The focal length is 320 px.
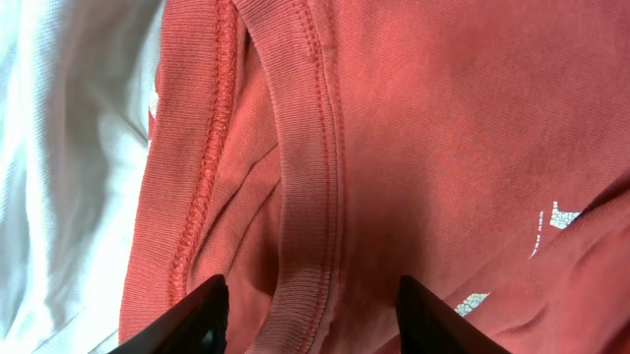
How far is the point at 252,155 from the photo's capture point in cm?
10.2

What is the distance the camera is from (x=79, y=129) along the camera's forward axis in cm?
9.2

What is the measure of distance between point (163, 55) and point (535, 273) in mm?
141

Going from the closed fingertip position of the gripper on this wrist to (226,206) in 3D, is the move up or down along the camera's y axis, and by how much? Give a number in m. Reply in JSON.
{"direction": "up", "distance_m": 0.024}

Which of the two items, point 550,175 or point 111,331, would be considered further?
point 111,331

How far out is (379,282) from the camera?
4.03 inches

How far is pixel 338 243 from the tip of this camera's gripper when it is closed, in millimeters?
16

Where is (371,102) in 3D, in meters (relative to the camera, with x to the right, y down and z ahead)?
(0.017, -0.022, 0.095)

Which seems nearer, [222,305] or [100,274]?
[222,305]

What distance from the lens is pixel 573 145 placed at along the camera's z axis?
0.092 meters

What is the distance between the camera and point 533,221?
0.322 ft

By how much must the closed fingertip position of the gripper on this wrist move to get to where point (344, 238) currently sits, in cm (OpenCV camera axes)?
(1.0, -1.4, 0.7)

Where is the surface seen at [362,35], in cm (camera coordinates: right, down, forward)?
(1.4, -4.1, 9.1)

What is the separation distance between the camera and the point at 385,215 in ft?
0.330

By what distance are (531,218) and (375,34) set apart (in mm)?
73

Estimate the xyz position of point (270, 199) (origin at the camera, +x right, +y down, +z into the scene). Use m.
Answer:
(-0.015, 0.007, 0.106)

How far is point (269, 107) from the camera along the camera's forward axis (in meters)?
0.099

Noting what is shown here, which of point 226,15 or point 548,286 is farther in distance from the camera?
point 548,286

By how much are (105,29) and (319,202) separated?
0.078 metres

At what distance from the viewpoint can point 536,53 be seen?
0.089 metres

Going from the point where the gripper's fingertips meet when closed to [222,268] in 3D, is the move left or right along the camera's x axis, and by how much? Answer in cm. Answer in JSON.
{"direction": "left", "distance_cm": 3.0}

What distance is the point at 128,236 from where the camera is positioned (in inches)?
4.35

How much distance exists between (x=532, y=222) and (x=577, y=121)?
3.2 cm

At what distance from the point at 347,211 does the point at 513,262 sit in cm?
5.8

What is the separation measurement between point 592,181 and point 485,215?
0.035 m
